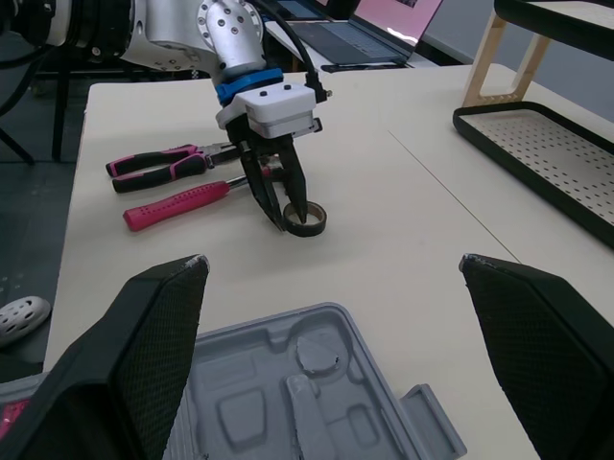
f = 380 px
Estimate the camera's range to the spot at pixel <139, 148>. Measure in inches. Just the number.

17.6

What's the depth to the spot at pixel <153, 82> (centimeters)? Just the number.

59.3

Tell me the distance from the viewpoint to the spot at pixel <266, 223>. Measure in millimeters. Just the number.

358

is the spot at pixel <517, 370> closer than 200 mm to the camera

Yep.

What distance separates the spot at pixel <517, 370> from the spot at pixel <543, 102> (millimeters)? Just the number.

694

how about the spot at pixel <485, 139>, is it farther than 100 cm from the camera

Nope.

